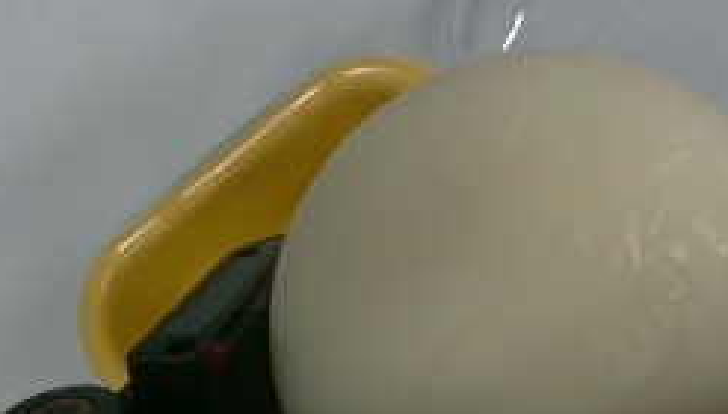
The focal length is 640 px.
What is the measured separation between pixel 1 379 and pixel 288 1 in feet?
0.421

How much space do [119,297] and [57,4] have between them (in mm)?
88

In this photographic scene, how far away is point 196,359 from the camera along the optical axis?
7.1 centimetres

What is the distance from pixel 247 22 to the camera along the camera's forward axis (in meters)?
0.174

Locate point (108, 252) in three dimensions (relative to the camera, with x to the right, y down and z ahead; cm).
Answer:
(-5.2, 1.0, 14.3)

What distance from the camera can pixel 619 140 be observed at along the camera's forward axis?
0.068m

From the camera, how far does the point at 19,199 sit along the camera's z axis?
0.188 m

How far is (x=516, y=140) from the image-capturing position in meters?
0.071

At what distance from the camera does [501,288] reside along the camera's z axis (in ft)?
0.223

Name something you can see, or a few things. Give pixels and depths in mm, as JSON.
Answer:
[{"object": "yellow tray", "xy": [173, 238], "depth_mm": 144}, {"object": "smooth cream ball", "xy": [551, 332], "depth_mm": 66}]

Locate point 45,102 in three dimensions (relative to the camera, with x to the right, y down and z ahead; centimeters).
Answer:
(-8.2, -2.7, 18.7)

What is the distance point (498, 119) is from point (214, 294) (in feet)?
0.137

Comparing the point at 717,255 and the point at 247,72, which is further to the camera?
the point at 247,72

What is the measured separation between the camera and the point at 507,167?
7.0 cm

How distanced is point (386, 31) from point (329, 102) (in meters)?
0.042

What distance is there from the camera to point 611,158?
0.068 metres

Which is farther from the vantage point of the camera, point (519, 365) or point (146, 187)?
point (146, 187)
